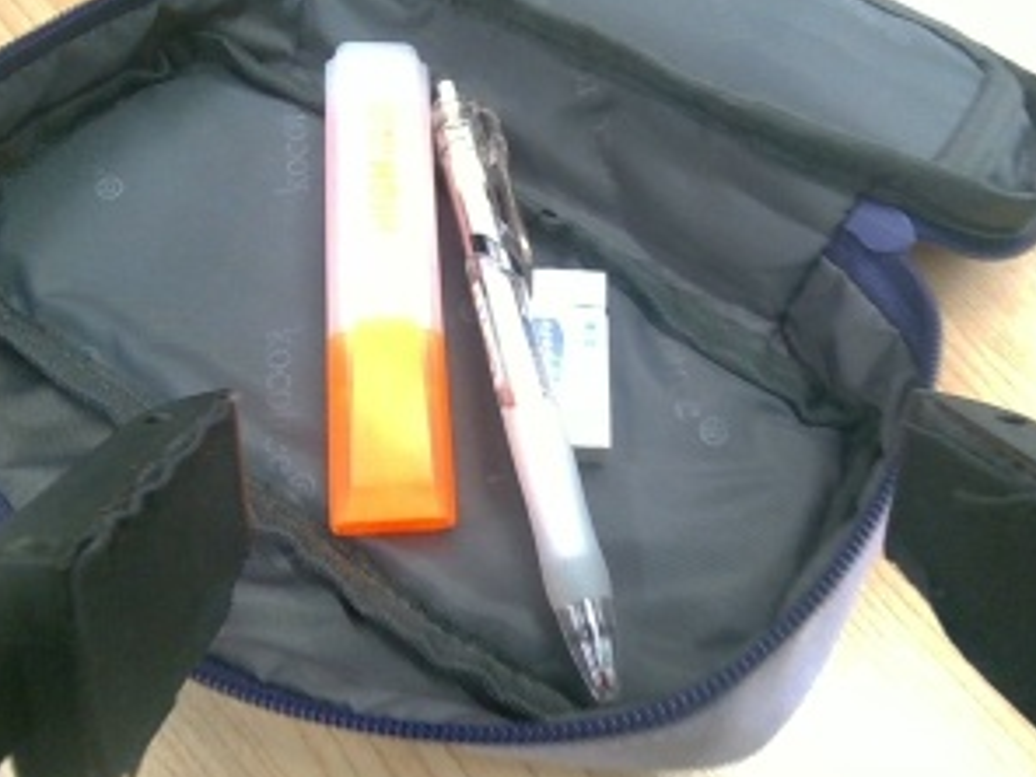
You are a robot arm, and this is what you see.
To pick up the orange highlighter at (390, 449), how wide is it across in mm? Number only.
24

